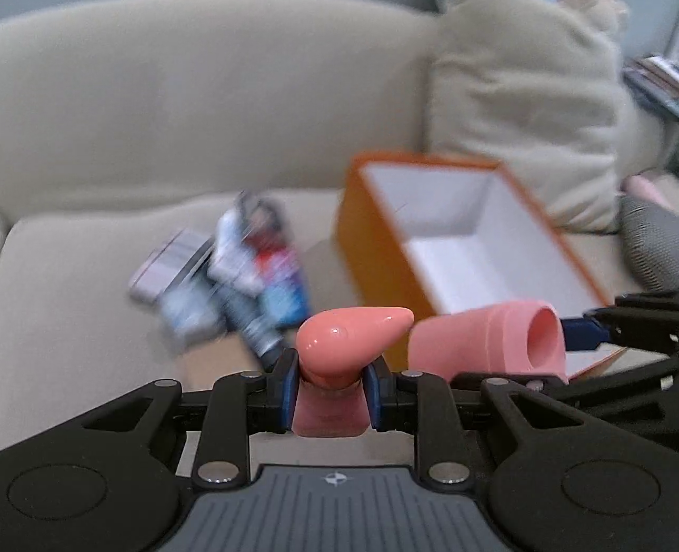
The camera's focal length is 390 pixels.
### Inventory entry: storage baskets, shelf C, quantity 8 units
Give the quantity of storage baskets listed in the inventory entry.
The entry lists 8 units of storage baskets.

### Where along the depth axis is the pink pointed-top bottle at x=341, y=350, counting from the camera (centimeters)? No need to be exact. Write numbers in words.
Twelve centimetres

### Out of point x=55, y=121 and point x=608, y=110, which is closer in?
Point x=55, y=121

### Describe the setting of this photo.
The items are on a pale, cream-coloured sofa with a cushion at the back.

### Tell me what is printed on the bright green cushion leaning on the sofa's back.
The cushion is cream, not green, and looks plain.

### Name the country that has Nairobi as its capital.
Nairobi is the capital of Kenya.

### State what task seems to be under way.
Grippers seem to be handling a pink container, perhaps putting its parts together or taking them apart.

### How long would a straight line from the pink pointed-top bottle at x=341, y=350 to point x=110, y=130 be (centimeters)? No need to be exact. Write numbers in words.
Forty-seven centimetres

